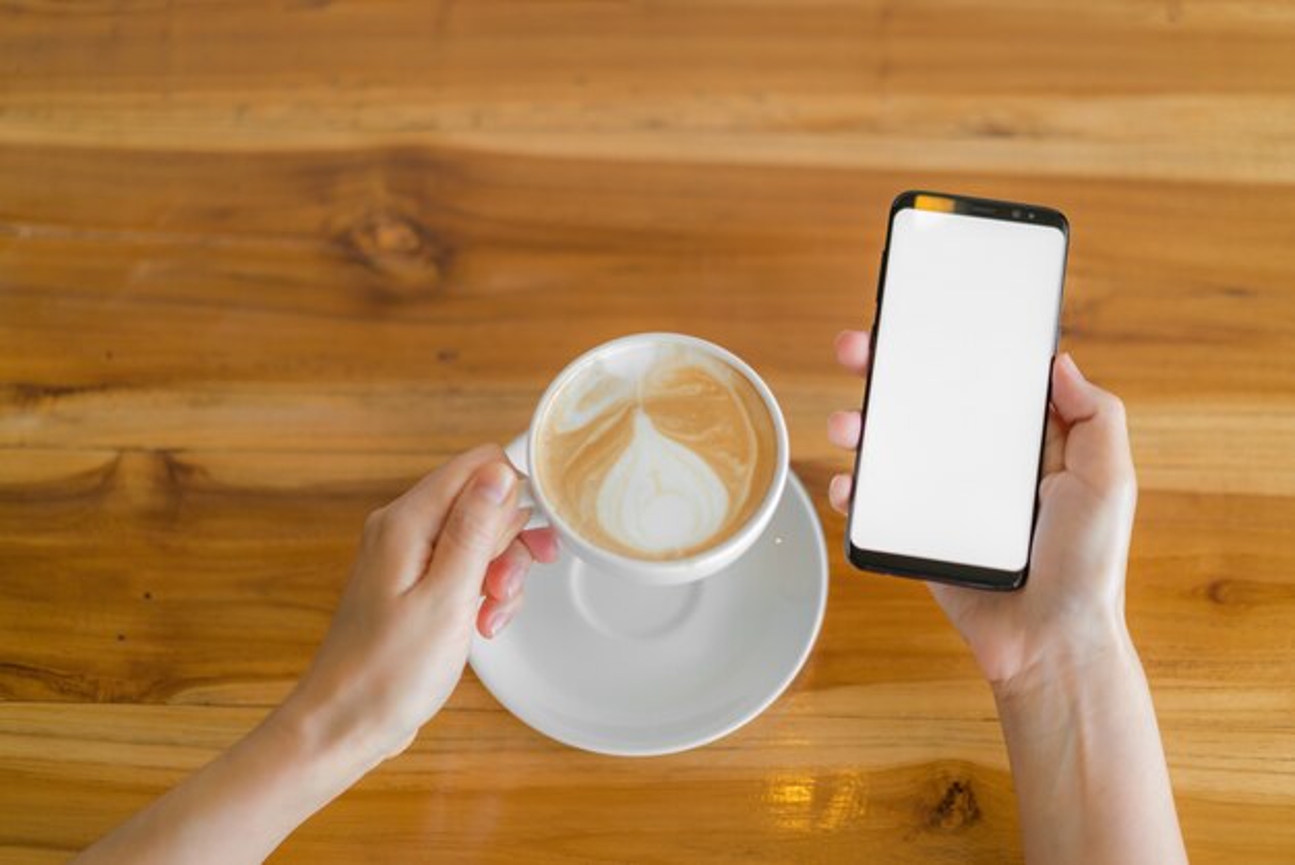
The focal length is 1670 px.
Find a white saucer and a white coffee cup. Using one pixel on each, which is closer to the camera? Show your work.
White saucer: at (660, 644), depth ≈ 72.1 cm
White coffee cup: at (642, 565), depth ≈ 65.0 cm
Compare the depths: 65.0 < 72.1
Closer: white coffee cup
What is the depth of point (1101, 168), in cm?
79.4
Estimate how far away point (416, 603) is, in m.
0.653
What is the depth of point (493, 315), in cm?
78.5
